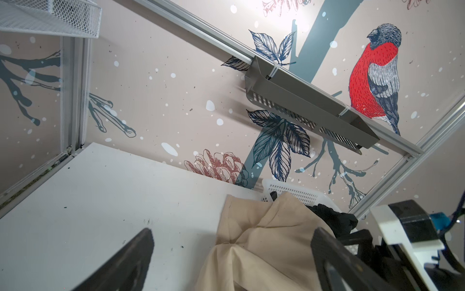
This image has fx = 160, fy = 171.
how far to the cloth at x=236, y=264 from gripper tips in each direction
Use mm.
Right 11 millimetres / down 237 millimetres / forward 114 millimetres.
